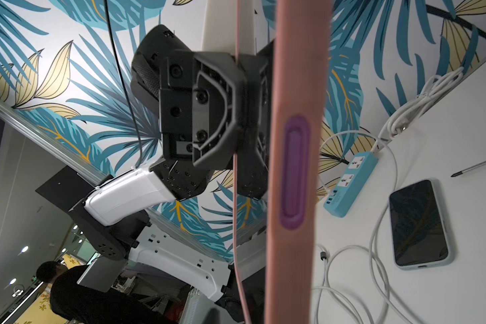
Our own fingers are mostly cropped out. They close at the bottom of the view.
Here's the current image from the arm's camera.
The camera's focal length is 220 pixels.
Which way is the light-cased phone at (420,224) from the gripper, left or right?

right

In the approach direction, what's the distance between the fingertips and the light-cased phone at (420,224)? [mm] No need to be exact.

roughly 236 millimeters

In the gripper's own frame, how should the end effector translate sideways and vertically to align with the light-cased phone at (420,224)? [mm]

right: 278 millimeters; down: 115 millimeters

